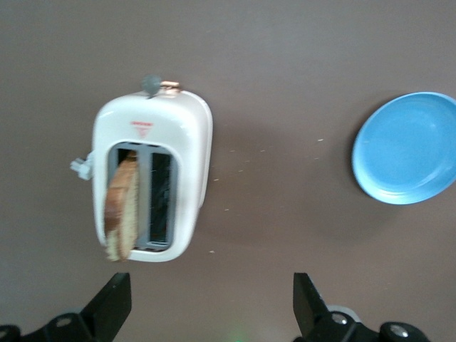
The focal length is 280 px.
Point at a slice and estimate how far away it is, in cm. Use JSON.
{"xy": [121, 203], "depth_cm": 28.3}
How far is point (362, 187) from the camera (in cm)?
48.9
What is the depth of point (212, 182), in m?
0.514
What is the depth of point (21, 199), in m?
0.528
